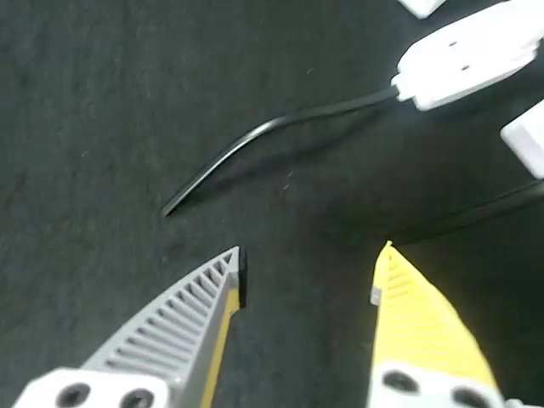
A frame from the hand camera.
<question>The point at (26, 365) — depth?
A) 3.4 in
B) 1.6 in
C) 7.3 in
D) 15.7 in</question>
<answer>C</answer>
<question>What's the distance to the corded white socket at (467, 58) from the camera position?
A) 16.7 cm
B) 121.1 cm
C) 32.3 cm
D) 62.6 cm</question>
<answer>A</answer>
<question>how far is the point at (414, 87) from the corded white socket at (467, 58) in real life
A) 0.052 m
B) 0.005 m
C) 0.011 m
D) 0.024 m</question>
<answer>D</answer>
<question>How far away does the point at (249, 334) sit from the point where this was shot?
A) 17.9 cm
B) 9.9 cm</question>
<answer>A</answer>
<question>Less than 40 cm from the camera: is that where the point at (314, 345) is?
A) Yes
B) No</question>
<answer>A</answer>
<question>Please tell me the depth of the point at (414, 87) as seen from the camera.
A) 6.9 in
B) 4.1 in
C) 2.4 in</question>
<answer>A</answer>
